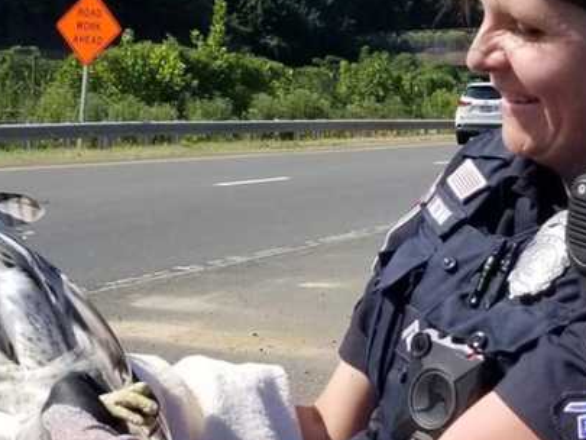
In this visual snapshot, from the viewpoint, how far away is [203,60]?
31.1 meters

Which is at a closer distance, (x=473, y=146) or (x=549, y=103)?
(x=549, y=103)

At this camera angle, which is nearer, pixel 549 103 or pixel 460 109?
pixel 549 103

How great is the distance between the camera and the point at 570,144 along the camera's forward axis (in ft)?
6.17

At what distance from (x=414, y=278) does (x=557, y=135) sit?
365mm

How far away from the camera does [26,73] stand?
2590 centimetres

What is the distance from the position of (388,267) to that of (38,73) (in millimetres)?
25139

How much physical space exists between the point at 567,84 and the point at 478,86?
26.0 meters

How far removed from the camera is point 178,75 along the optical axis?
28.9 metres

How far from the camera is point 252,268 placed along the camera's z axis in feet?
30.7

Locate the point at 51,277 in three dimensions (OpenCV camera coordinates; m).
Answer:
(-0.48, 0.11, 2.41)

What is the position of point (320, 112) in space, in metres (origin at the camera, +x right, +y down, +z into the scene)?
(0.77, -3.02, 33.60)

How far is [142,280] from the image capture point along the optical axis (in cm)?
859

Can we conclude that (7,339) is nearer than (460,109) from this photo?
Yes

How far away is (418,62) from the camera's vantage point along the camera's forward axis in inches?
2171

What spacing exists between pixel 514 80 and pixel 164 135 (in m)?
21.7

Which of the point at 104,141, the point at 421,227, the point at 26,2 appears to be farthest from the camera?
the point at 26,2

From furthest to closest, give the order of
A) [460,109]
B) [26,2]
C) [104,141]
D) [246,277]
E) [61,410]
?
[26,2]
[460,109]
[104,141]
[246,277]
[61,410]

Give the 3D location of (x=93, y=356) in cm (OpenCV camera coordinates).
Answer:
(-37, 25, 224)

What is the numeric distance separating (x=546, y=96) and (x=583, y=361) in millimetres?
425

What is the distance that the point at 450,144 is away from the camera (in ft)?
97.1

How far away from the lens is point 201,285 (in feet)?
27.8

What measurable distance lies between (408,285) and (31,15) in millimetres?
66870
